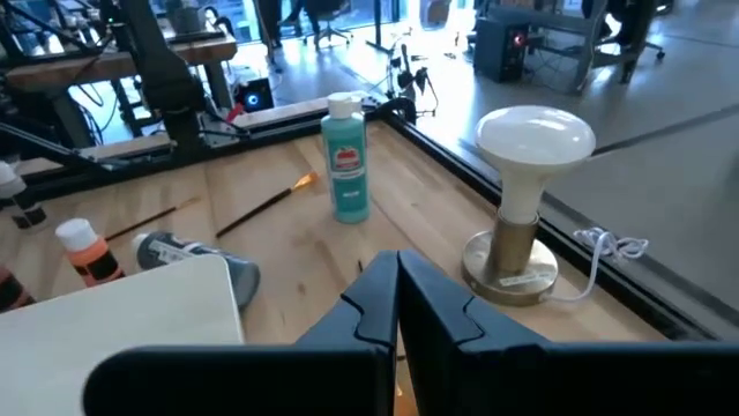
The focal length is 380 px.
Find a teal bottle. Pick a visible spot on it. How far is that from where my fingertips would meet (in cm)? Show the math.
Where the fingertips would meet: pixel (404, 268), depth ≈ 10.9 cm
Teal bottle: pixel (345, 161), depth ≈ 43.9 cm
Ahead = object depth − fingertip depth = 43.9 − 10.9 = 33.0 cm
Right of the fingertips ≈ -3.6 cm
Down from the fingertips ≈ -6.9 cm
Total distance = √(ahead² + right² + down²) = √(33.0² + (-3.6)² + (-6.9)²) = 33.9 cm
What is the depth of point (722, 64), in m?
3.282
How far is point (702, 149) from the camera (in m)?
2.193
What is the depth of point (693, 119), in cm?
249.9
